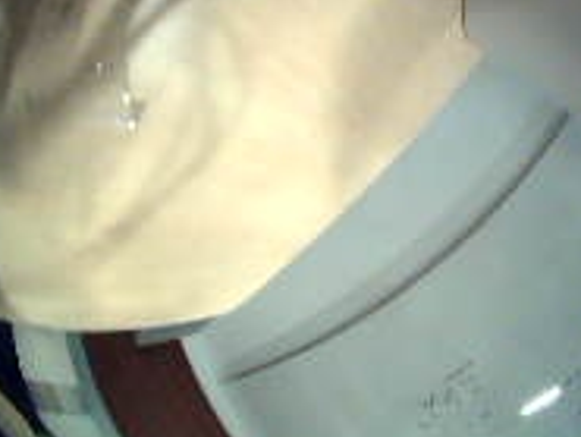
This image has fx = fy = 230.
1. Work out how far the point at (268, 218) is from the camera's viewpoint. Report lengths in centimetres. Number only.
22.6
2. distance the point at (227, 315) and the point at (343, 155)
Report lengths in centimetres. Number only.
125.5
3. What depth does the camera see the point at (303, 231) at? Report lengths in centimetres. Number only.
29.6
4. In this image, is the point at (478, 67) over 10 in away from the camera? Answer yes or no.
Yes.
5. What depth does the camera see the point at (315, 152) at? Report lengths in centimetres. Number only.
17.5
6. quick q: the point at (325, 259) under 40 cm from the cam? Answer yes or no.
No.
